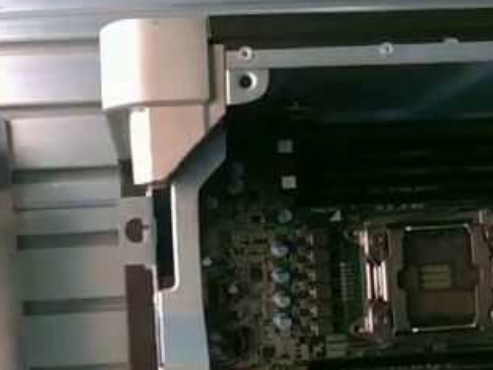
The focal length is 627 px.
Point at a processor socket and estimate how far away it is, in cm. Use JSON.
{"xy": [425, 270], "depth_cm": 36.3}
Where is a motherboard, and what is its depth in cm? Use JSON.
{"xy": [409, 315], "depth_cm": 36.2}
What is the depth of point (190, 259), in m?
0.23
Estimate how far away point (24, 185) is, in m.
0.38
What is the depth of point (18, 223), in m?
0.38
